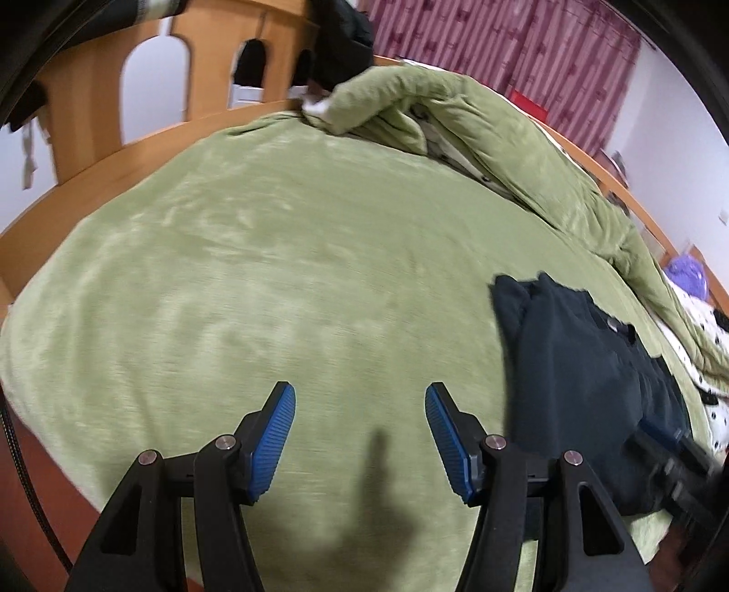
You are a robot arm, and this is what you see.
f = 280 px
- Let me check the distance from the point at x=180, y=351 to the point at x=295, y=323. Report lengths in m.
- about 0.081 m
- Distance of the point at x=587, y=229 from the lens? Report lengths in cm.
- about 55.9 cm
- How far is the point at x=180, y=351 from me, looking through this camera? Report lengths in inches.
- about 5.8 in
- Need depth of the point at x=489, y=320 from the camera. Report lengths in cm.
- about 24.8 cm
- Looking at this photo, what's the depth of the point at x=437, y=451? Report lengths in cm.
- about 15.3 cm
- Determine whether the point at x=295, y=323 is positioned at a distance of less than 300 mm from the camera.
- yes
